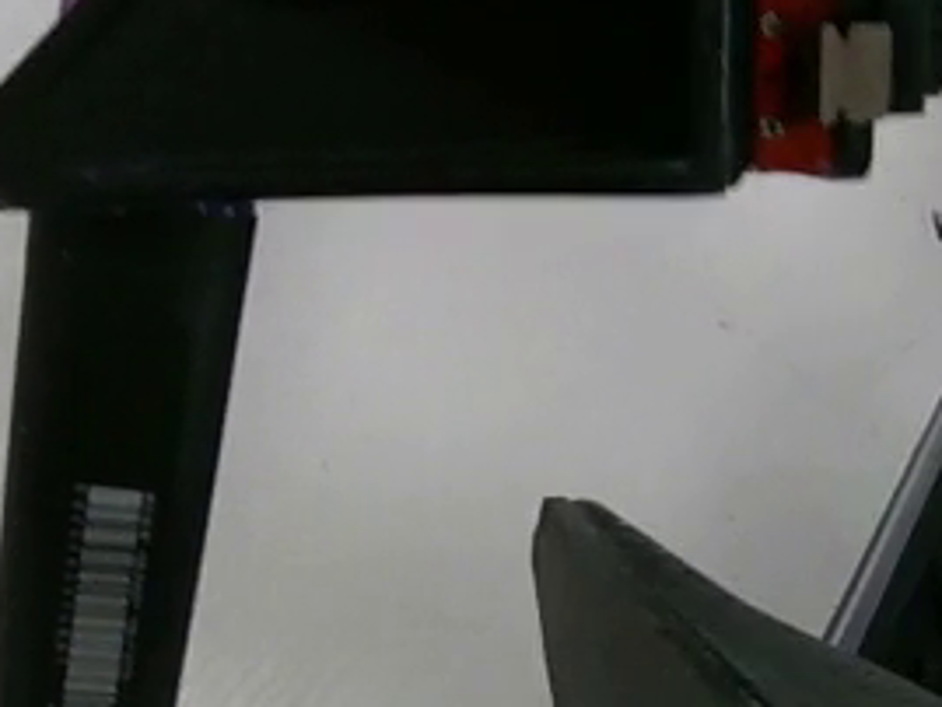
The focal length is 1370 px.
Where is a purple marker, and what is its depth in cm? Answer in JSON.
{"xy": [120, 537], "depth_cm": 16.3}
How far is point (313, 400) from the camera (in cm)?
34.6
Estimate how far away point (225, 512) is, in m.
0.325
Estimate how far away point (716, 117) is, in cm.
13.3
